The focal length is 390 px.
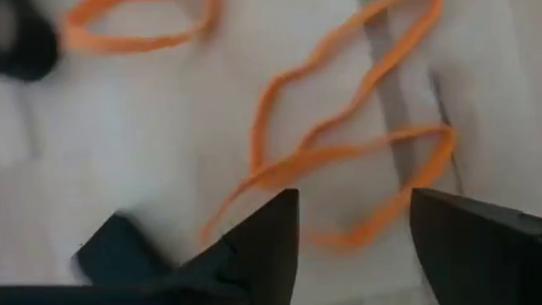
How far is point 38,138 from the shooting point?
0.144 meters

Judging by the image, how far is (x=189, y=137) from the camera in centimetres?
13.2

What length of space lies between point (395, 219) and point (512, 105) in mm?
49

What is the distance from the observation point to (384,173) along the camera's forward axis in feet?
0.388

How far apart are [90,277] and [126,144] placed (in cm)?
4.3

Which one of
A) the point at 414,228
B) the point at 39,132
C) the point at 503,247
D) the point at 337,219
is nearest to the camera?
the point at 503,247

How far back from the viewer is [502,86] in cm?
11.0

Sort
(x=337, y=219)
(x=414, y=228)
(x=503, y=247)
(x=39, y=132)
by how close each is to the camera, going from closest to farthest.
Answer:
(x=503, y=247)
(x=414, y=228)
(x=337, y=219)
(x=39, y=132)

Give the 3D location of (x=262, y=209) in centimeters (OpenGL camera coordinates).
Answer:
(-0.2, -1.3, -9.0)

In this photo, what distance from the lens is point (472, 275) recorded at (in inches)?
2.78

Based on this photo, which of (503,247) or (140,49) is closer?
(503,247)

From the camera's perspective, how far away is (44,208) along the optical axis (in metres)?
0.145

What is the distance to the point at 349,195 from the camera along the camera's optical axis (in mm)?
121

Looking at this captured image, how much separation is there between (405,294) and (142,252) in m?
0.083

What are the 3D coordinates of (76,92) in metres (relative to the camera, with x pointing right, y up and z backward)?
(-0.065, 0.021, -0.141)

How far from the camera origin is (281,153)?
12.5cm

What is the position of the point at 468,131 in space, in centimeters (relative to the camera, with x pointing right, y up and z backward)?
(6.0, 0.6, -11.2)

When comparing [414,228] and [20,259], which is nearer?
[414,228]

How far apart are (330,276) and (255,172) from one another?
1.59 inches

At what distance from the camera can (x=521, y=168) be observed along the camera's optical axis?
0.109 m

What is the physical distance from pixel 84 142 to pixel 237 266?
9.8 centimetres

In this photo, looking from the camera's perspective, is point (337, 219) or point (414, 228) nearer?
point (414, 228)

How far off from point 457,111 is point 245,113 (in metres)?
0.066
